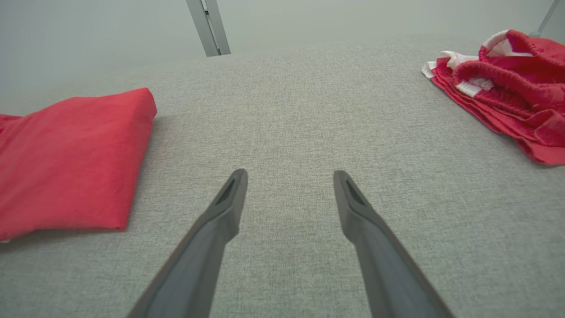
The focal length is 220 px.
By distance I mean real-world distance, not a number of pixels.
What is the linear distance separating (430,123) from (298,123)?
0.382 feet

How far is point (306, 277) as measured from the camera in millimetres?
124

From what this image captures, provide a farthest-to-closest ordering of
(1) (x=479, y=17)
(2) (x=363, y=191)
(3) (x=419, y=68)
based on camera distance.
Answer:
(1) (x=479, y=17)
(3) (x=419, y=68)
(2) (x=363, y=191)

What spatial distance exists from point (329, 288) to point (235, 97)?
0.208 m

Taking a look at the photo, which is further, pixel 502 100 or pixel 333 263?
pixel 502 100

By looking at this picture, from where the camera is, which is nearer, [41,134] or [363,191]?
[363,191]

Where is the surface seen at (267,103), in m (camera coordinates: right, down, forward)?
(-0.015, -0.058, 0.236)

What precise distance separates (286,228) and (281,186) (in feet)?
0.106

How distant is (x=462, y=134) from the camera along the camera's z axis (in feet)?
0.584

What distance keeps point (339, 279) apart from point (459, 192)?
0.333 feet

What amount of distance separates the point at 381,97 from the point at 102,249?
0.886 feet

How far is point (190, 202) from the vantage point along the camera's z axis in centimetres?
16.3

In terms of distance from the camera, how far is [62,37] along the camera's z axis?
62.7 cm

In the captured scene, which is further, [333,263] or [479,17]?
[479,17]

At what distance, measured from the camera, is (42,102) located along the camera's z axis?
33.4 cm

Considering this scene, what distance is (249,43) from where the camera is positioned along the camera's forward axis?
2.158ft

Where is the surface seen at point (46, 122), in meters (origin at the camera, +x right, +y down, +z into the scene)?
(-0.214, -0.032, 0.189)

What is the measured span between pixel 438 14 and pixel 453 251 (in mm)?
740

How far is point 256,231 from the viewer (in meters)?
0.144

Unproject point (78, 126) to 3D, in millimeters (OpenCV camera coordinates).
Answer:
(-174, -26, 181)

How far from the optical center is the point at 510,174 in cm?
15.0

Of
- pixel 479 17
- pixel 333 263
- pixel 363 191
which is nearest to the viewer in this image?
pixel 333 263

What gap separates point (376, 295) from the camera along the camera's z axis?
0.199 ft
